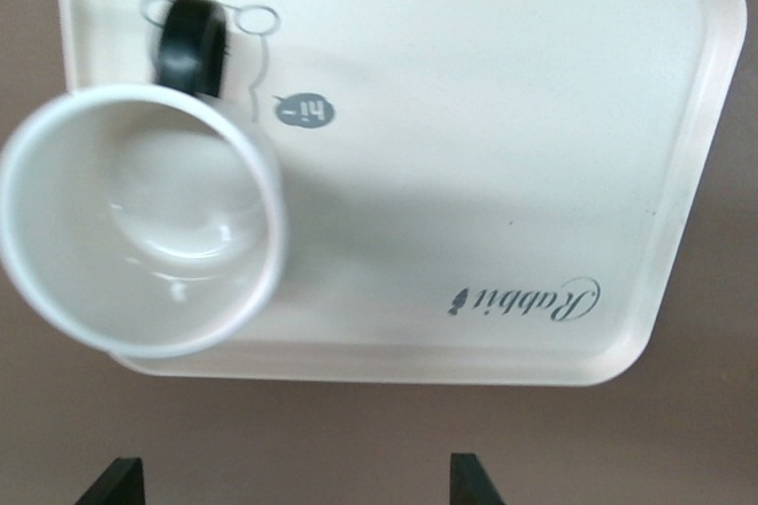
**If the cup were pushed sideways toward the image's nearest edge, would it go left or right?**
left

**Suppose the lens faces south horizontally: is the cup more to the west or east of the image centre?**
east

